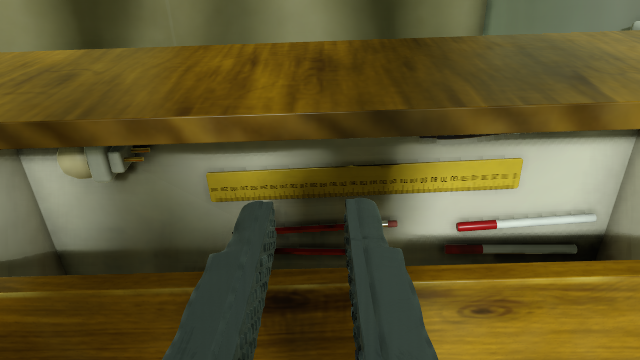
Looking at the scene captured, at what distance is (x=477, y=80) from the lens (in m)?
0.314

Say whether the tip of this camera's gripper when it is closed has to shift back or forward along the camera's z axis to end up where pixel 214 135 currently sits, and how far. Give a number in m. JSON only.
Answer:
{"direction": "forward", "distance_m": 0.112}

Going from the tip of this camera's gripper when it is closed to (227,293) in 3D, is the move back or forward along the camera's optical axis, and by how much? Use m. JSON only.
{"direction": "back", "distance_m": 0.058}

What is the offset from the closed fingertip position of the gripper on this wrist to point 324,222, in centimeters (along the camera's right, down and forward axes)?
(0.8, 3.0, 32.2)

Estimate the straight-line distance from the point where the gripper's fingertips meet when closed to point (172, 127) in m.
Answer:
0.146

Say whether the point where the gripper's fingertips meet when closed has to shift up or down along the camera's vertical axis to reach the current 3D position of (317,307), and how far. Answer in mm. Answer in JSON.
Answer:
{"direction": "down", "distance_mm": 74}

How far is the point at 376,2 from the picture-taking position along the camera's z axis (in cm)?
94.0

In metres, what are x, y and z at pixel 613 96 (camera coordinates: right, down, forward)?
(0.177, -0.050, 0.278)

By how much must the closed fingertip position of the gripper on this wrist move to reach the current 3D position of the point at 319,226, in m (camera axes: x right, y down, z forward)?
(0.003, 0.034, 0.318)

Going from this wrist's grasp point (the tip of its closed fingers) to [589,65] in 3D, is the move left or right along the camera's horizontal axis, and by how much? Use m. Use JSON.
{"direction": "right", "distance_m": 0.199}

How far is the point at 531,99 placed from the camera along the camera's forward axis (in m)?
0.279

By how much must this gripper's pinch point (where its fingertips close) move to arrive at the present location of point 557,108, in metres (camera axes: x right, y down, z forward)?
(0.143, -0.057, 0.104)

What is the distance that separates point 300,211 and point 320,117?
22.1 centimetres

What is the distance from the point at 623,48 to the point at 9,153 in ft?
1.796

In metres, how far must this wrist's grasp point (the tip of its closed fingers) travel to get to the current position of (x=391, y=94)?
0.153

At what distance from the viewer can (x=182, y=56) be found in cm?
39.8

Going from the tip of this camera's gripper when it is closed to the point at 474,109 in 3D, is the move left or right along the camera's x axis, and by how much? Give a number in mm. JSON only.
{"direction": "right", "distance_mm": 95}

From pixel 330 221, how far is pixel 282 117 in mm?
232

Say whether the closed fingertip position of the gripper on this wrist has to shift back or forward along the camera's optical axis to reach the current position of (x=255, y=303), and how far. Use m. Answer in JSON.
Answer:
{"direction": "back", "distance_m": 0.049}

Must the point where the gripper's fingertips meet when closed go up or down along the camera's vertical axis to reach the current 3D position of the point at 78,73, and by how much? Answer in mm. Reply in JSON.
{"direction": "up", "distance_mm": 98}
